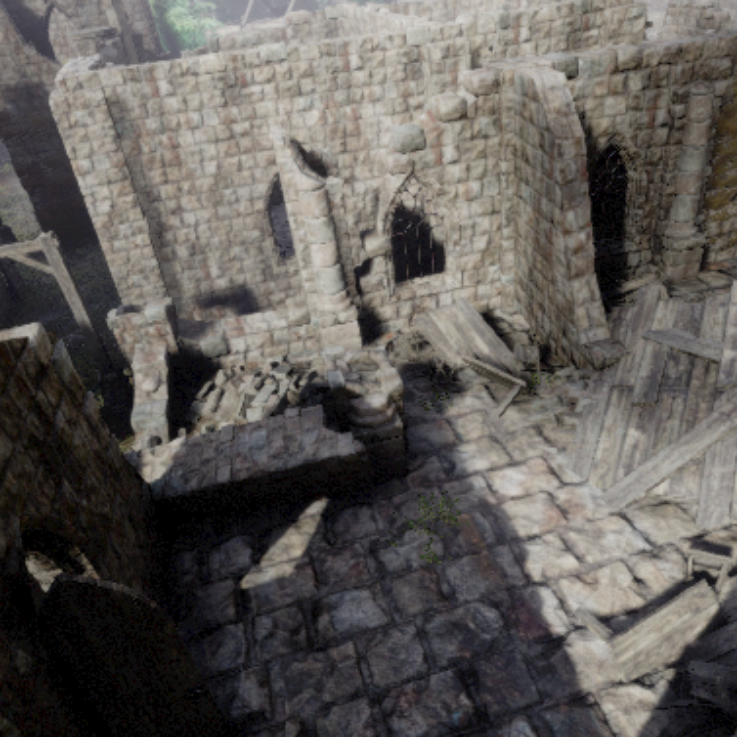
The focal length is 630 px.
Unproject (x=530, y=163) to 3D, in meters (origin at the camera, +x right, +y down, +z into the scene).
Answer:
(3.81, -4.72, 14.56)

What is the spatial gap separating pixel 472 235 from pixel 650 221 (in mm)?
5308

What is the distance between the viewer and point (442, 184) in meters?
15.7

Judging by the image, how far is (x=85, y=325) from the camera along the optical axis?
1548 centimetres

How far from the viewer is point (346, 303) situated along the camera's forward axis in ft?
52.7

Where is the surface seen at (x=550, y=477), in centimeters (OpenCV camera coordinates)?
(355, 213, 1178)

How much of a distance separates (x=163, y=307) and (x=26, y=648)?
10.4 m

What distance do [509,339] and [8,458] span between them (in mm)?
12198

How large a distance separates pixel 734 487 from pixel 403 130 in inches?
414

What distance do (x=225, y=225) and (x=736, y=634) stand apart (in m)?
16.1

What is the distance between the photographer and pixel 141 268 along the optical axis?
1855 centimetres

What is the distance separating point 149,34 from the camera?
42523mm

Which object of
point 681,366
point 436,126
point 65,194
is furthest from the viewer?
point 65,194

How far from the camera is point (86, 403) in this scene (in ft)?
31.1

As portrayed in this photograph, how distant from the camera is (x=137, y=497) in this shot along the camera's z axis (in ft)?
35.6

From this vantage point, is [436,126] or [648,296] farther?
[436,126]

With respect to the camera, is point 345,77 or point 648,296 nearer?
point 648,296

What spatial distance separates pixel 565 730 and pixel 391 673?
8.22ft

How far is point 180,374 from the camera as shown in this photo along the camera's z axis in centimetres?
1649

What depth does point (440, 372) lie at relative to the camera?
50.5 ft

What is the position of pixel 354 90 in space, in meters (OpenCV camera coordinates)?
(-0.30, -7.65, 17.92)

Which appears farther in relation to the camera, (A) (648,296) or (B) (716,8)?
(B) (716,8)

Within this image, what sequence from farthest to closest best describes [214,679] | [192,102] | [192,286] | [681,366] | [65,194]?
1. [65,194]
2. [192,286]
3. [192,102]
4. [681,366]
5. [214,679]
